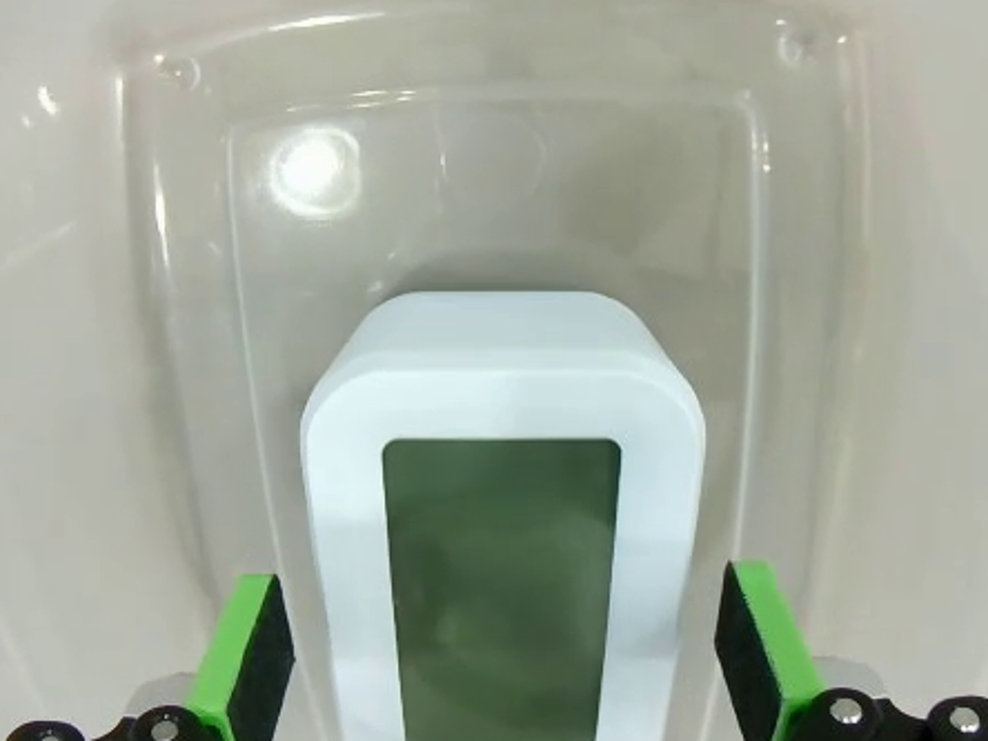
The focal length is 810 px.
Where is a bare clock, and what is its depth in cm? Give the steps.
Position in the image: (506, 590)
Endpoints: (319, 569), (684, 569)
Size in the image = 684 - 319 = 365 px
Actual size ≈ 6.6 cm
Depth = focal length · actual size / size in the image = 810 · 6.6 / 365 = 14.6 cm
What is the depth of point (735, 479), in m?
0.187
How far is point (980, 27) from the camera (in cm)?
14.3
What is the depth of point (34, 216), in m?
0.168
